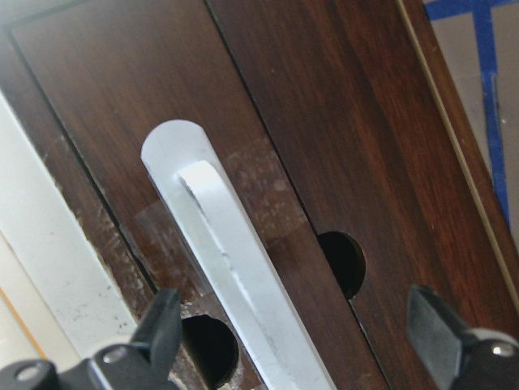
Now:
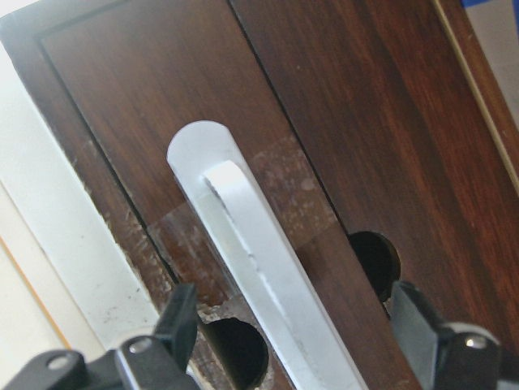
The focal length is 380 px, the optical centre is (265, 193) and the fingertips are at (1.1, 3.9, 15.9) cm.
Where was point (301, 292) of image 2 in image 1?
[272, 290]
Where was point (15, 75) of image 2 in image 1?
out of view
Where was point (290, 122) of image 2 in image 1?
[264, 124]
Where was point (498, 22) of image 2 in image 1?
[460, 37]
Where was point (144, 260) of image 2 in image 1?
[116, 257]
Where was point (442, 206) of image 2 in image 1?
[405, 209]
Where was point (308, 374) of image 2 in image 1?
[277, 369]
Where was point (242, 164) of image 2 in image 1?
[216, 164]
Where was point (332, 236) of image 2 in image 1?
[301, 236]
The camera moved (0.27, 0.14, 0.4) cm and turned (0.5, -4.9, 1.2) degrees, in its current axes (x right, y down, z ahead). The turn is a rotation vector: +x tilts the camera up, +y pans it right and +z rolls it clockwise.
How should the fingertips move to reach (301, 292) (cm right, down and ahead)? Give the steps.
Match in image 1: (272, 290)
Lens distortion: small
Corrected for the turn = (272, 290) rotated by (-0.5, 4.9, -1.2) degrees = (307, 294)
Parallax in x = 307 − 301 = 6 px, too small to triangulate
Estimated depth ≈ 14.3 cm
Right of the camera = (x − centre x) × depth / focal length = (301 − 265) × 14.3 / 380 = 1.4 cm
Down from the camera = (y − centre y) × depth / focal length = (292 − 193) × 14.3 / 380 = 3.7 cm
From the fingertips = (right, down, depth) − fingertips = (1.4, 3.7, 14.3) − (1.1, 3.9, 15.9) = (0.3, -0.2, -1.6) cm
Between the fingers? yes
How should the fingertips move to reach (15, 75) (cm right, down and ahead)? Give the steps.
Match in image 1: out of view, so can't triangulate
Estimated depth ≈ 15.7 cm
Right of the camera = (x − centre x) × depth / focal length = (15 − 265) × 15.7 / 380 = -10.3 cm
Down from the camera = (y − centre y) × depth / focal length = (75 − 193) × 15.7 / 380 = -4.9 cm
From the fingertips = (right, down, depth) − fingertips = (-10.3, -4.9, 15.7) − (1.1, 3.9, 15.9) = (-11.4, -8.8, -0.2) cm
Between the fingers? no
